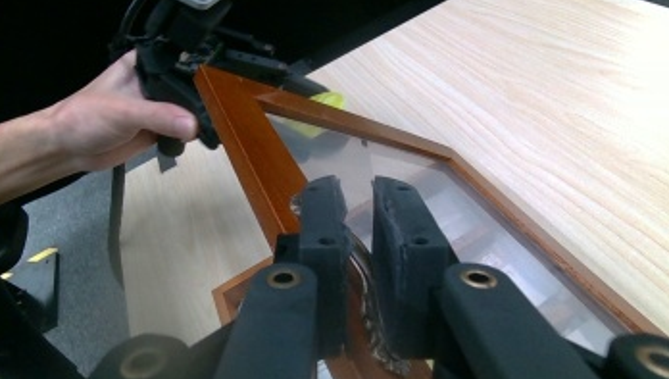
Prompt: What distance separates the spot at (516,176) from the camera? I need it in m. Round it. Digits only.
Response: 0.35

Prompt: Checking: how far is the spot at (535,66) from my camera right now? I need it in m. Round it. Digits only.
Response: 0.43

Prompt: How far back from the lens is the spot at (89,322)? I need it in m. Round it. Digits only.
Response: 1.25

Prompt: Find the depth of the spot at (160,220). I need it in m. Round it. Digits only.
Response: 0.43

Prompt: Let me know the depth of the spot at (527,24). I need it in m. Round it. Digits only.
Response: 0.47

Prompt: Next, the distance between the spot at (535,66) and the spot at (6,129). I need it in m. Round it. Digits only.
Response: 0.47

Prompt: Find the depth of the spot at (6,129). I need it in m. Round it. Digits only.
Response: 0.29

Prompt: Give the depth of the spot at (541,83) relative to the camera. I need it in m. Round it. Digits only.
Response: 0.41

